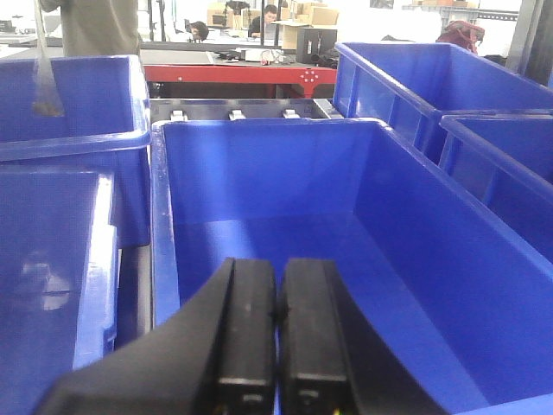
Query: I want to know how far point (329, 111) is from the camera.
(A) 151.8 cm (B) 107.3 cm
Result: B
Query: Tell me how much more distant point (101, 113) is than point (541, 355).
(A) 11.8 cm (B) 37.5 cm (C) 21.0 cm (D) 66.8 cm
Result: B
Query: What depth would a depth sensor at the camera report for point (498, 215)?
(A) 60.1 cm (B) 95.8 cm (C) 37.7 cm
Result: A
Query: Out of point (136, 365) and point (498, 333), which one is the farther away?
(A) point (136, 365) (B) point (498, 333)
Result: B
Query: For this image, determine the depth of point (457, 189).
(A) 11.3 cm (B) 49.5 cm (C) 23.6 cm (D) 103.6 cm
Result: B
